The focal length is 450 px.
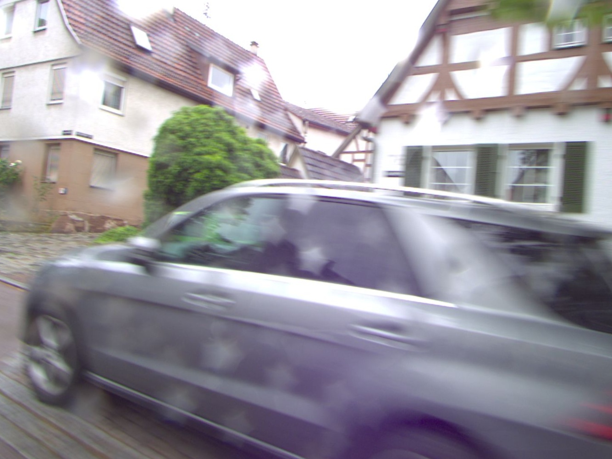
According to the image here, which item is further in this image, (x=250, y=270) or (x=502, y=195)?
(x=502, y=195)

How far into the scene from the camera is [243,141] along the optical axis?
12696 millimetres

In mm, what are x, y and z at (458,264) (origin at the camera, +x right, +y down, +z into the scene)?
(697, 155, 2020)

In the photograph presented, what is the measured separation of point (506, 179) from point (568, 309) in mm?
7958

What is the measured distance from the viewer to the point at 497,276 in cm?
192

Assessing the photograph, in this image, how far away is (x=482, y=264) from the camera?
6.48 ft

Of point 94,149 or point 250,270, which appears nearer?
point 250,270

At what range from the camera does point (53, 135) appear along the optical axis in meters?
16.0

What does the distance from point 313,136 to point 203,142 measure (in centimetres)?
1509

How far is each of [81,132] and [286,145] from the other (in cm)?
1198

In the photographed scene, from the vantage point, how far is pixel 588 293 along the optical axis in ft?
5.80

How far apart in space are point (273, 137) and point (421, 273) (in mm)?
21857

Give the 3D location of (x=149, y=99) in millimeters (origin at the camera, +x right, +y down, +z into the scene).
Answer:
(-5888, -4719, 17461)

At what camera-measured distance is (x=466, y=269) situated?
200 centimetres

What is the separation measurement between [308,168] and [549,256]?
14.9 metres

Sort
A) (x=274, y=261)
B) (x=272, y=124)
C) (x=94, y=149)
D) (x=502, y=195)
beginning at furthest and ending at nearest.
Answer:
1. (x=272, y=124)
2. (x=94, y=149)
3. (x=502, y=195)
4. (x=274, y=261)

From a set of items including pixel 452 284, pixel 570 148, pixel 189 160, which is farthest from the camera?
pixel 189 160

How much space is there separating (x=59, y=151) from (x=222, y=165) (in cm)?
801

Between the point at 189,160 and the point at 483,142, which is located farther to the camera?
the point at 189,160

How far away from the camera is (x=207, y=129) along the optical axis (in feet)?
39.3

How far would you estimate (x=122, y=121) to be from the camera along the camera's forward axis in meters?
16.7

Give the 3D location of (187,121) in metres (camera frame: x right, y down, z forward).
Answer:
(-3.11, -2.75, 12.19)

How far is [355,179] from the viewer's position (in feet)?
63.8
